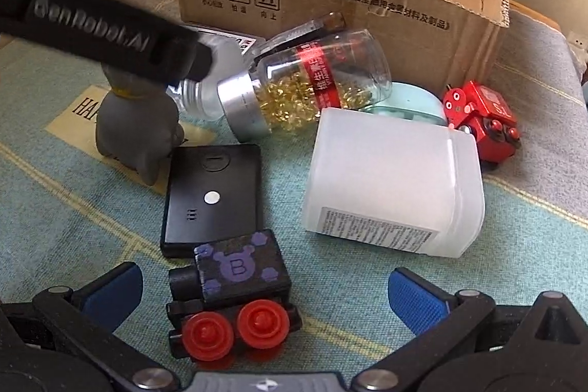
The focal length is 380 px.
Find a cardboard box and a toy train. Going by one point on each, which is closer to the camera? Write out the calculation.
Cardboard box: at (434, 23), depth ≈ 20.8 cm
Toy train: at (229, 306), depth ≈ 14.4 cm
Depths: 14.4 < 20.8
Closer: toy train
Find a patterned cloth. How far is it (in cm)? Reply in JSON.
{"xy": [38, 213], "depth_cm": 19.6}
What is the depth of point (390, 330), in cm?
15.9
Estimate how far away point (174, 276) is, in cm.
15.1
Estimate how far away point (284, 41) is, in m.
0.229
